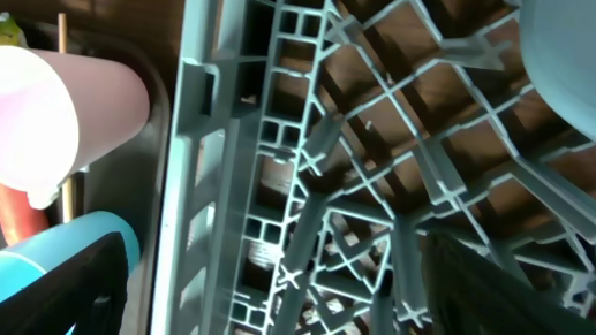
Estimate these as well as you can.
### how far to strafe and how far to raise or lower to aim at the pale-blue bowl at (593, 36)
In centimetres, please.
10.9 cm right, 4.6 cm up

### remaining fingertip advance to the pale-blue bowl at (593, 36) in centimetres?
5.8 cm

